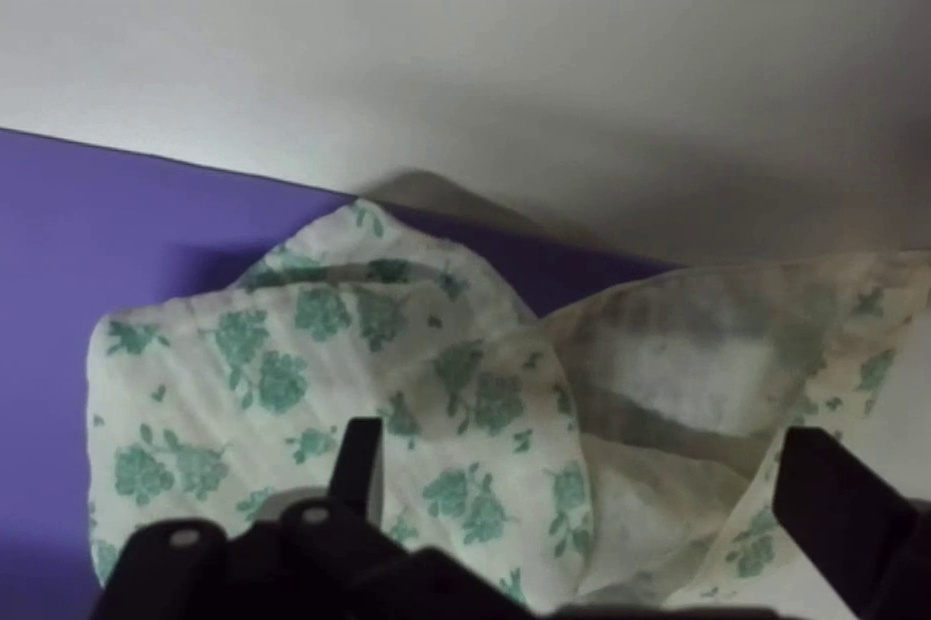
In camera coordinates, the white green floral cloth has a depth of 0.222 m.
